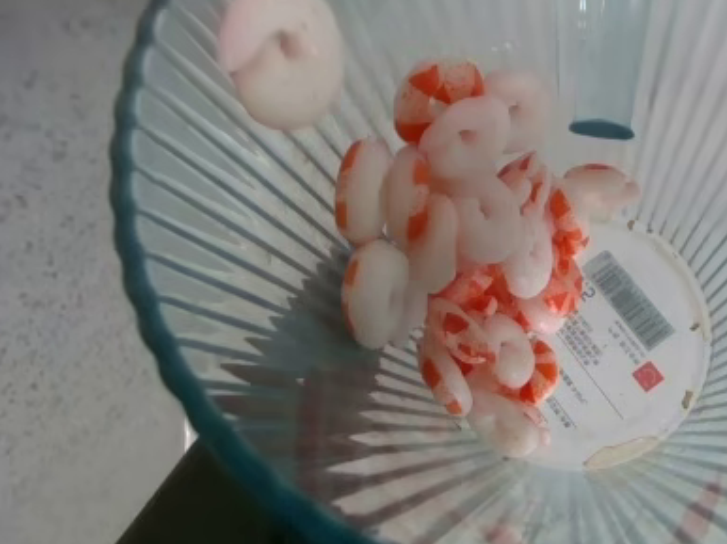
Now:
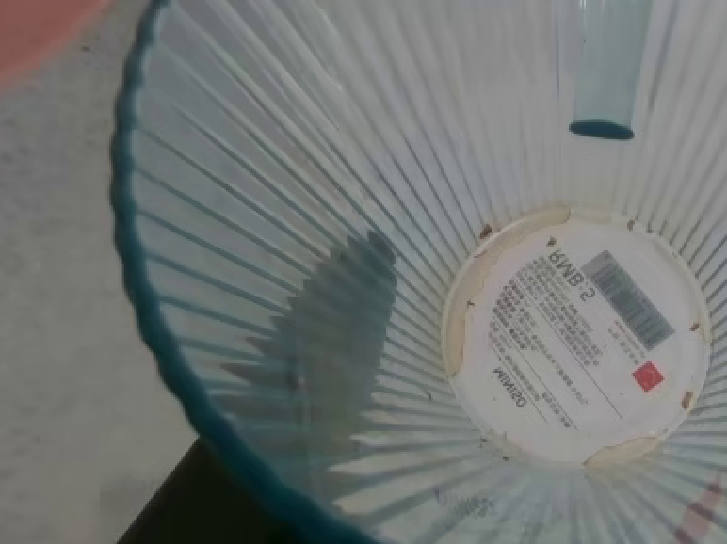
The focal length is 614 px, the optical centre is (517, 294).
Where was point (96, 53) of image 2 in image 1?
[2, 34]
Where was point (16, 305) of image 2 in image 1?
out of view
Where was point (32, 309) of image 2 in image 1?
out of view
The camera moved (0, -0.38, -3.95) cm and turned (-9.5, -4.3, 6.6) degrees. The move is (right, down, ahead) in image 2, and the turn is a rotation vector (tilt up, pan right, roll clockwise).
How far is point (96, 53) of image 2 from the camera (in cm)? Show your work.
In image 1: (2, 34)
Lens distortion: too large to triangulate
Depth ≈ 22.6 cm
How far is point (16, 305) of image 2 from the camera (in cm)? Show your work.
In image 1: out of view, so can't triangulate
Depth ≈ 24.1 cm
